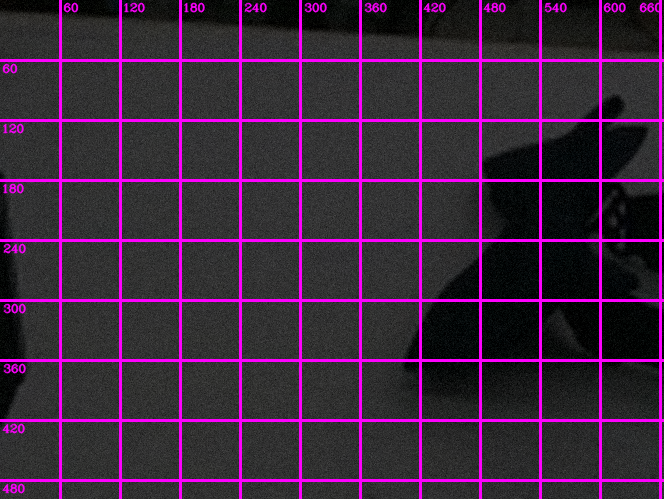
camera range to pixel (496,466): 0.194 meters.
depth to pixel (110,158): 0.337 meters.
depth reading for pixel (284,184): 0.312 meters.
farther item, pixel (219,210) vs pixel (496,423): Pixel (219,210).
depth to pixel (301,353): 0.230 meters.
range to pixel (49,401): 0.216 meters.
